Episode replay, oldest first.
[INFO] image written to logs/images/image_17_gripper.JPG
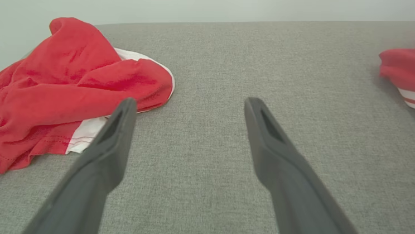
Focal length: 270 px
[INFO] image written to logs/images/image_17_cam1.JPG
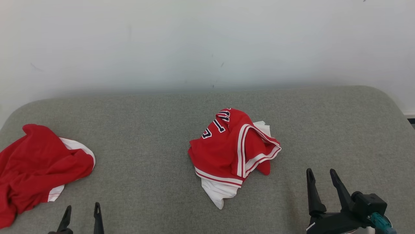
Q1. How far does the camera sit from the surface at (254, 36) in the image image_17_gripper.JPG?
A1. around 0.398 metres

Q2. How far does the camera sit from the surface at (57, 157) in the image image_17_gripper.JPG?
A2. around 0.245 metres

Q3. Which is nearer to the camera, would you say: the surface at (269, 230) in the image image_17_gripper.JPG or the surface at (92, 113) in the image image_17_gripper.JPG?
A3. the surface at (269, 230) in the image image_17_gripper.JPG

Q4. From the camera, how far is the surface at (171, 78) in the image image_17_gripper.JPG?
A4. around 0.294 metres

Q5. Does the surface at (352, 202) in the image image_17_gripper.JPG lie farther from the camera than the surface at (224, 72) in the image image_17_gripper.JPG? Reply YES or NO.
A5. NO

